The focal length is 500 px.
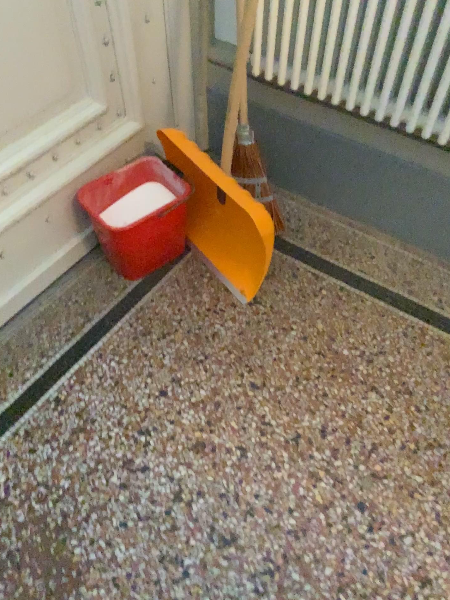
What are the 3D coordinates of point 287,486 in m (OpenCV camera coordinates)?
(0.15, 0.46, 1.23)

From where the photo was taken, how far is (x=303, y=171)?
1.78 metres

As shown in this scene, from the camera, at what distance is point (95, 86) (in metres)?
1.41

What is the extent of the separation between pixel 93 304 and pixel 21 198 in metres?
0.39

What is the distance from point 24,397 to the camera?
139 centimetres

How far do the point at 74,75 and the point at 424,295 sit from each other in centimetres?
121

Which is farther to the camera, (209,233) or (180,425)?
(209,233)

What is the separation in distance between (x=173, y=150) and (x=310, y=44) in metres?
0.52

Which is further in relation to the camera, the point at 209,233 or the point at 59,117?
the point at 209,233

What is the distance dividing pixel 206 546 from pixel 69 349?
0.67m

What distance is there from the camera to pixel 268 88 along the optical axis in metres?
1.63

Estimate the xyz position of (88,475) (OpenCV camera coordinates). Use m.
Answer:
(-0.34, 0.44, 1.26)

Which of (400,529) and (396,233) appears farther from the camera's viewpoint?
(396,233)

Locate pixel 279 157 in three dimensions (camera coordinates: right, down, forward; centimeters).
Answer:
(20, -51, 179)

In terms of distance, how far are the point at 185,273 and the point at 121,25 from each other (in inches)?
29.2

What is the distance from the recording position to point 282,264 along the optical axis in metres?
1.68

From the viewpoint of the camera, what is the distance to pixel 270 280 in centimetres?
163

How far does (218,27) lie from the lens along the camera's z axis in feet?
5.45

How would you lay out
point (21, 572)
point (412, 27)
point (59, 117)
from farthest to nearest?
1. point (59, 117)
2. point (412, 27)
3. point (21, 572)

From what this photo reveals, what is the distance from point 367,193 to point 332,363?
61cm

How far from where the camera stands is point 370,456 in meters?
1.27

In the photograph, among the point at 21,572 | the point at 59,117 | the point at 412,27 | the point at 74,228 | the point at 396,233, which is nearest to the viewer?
the point at 21,572

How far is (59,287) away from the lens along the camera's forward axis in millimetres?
1600
